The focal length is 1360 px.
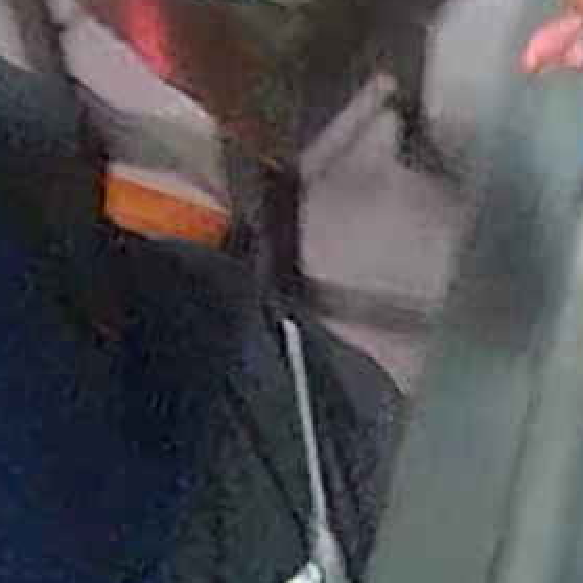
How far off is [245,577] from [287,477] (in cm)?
4.8

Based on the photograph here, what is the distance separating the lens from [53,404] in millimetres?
588

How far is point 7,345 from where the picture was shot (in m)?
0.585

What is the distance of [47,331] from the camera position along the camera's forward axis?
1.938ft

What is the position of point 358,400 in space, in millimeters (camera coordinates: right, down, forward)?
(30, 49, 618)

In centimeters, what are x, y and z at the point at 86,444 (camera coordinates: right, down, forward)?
(-8.7, 6.5, 58.9)

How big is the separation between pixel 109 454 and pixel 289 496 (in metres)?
0.081

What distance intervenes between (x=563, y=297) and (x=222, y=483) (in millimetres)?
183

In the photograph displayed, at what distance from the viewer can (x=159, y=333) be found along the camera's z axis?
606mm

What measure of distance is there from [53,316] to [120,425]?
55 millimetres

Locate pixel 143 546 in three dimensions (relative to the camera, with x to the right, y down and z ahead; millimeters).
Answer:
(-63, 108, 583)

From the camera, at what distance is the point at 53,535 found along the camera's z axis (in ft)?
1.893

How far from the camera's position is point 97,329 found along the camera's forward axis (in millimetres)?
598

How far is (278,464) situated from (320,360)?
0.052m

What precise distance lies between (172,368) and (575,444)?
0.197m

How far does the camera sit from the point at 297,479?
23.90 inches

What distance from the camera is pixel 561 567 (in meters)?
0.471

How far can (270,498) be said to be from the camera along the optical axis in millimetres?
602
